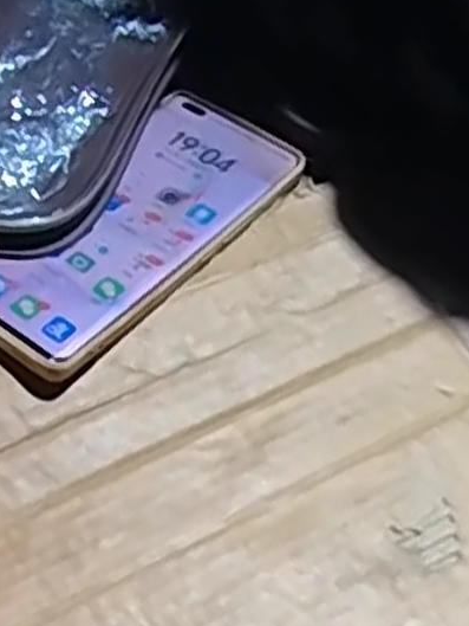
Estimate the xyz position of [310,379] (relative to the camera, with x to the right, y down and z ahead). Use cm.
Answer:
(3.0, 2.7, 37.9)

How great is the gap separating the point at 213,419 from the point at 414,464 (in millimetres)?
78

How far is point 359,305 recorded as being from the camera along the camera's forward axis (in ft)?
1.314

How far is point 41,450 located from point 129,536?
0.046m

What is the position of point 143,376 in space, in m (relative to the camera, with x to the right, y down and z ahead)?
(-0.035, 0.025, 0.361)

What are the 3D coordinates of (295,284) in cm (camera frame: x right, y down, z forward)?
(2.5, -1.1, 39.6)

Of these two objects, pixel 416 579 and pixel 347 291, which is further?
pixel 347 291

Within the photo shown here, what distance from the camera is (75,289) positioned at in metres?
0.360

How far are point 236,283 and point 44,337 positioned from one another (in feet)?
0.286

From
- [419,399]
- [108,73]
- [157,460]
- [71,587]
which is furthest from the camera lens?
[108,73]

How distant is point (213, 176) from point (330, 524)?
0.161 meters

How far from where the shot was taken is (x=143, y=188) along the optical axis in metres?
0.404

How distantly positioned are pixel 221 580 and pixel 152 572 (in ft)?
0.079

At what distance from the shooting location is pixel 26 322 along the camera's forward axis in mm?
348

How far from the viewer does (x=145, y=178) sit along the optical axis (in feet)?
1.340

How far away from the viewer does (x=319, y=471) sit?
1.163 ft

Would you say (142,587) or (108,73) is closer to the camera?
(142,587)

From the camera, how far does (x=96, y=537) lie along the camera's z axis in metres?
0.323

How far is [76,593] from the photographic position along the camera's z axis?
31.0 cm

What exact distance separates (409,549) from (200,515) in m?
0.076

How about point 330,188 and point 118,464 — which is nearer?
point 118,464

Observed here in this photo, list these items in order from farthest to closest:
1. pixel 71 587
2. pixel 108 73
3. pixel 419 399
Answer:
pixel 108 73, pixel 419 399, pixel 71 587

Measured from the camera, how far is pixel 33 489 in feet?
1.070
